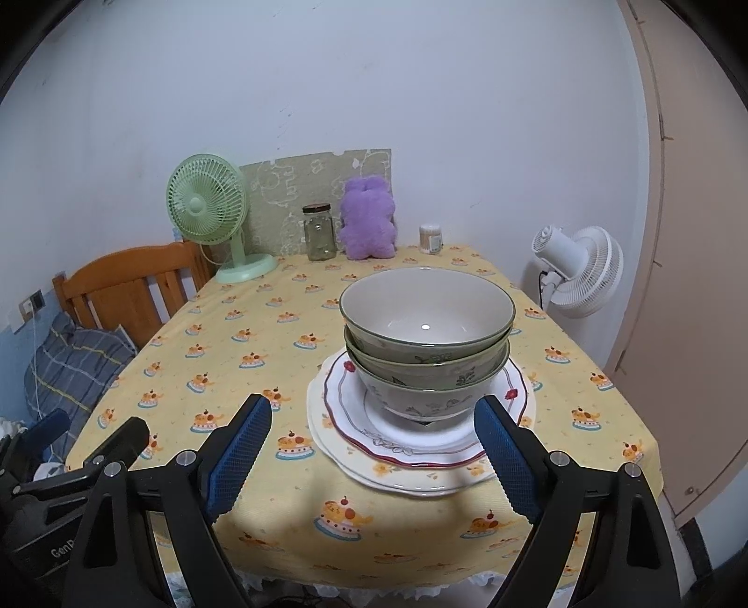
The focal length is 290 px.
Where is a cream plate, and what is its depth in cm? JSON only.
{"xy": [391, 433], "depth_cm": 22.2}
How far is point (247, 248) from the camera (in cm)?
77.4
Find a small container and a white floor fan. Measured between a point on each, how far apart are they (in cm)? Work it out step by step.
Small container: pixel (318, 220), depth ~ 66.3 cm
White floor fan: pixel (585, 262), depth ~ 61.4 cm
Gap across the image ~ 71.6 cm
Depth gap = 66.3 - 61.4 = 4.9 cm
Distance = sqrt(gap across the image**2 + depth gap**2) = sqrt(71.6**2 + 4.9**2) = 71.8 cm
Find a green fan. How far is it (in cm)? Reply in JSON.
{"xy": [206, 193], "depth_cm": 48.3}
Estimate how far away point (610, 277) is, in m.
0.534
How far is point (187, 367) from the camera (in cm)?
35.5
